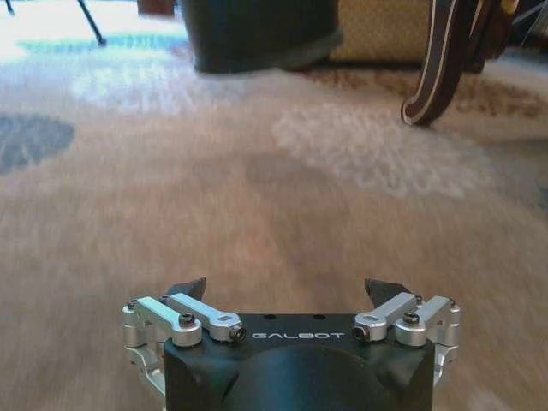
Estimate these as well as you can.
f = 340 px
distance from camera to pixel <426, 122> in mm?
799 millimeters
